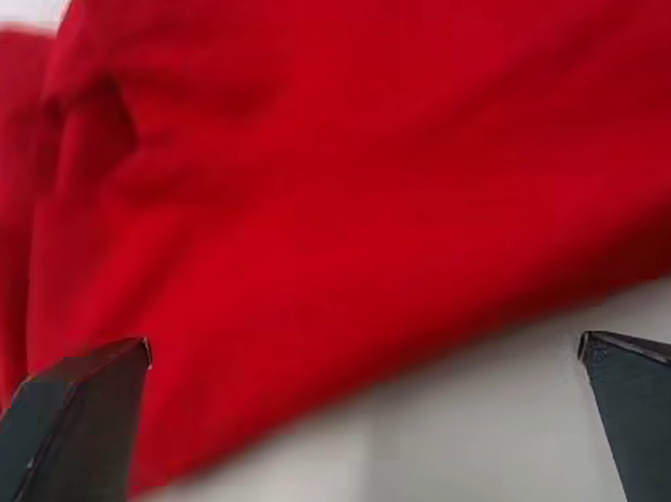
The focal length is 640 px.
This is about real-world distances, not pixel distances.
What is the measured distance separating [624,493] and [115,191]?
15.2 cm

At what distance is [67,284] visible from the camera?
0.589ft

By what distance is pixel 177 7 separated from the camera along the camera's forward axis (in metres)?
0.19

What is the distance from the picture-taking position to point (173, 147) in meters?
0.18

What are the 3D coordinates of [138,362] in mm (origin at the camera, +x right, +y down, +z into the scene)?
(-28, 16, 89)

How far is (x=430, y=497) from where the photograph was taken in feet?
0.37

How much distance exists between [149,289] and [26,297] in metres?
0.05

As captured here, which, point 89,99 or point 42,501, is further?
point 89,99

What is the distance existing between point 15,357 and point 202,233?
0.08 meters

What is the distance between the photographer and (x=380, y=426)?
12.3 centimetres

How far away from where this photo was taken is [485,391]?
11.1cm

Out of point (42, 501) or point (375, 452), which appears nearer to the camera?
point (42, 501)

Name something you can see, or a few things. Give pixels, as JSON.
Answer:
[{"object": "t-shirt", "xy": [426, 129]}]

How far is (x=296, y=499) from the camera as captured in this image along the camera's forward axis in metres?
0.13

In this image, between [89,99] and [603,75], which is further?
[89,99]

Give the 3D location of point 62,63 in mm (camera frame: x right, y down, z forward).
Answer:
(-89, -61, 205)

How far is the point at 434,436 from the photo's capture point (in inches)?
4.54

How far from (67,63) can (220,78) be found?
0.210 feet
